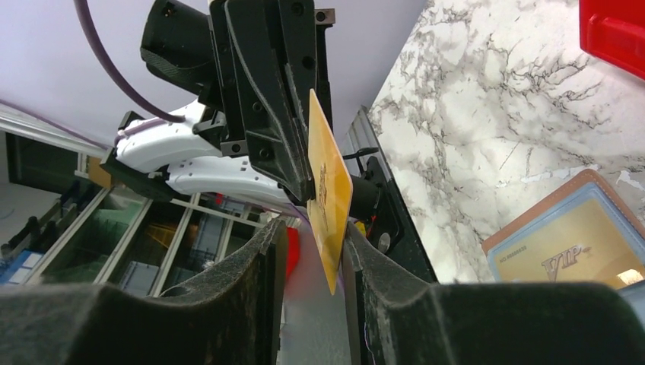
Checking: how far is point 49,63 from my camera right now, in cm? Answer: 64.7
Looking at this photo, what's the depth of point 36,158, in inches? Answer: 106.4
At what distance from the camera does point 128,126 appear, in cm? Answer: 46.3
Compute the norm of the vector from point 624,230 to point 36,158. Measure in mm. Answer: 3600
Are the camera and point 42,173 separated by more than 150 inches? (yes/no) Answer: no
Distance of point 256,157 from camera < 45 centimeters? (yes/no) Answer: yes
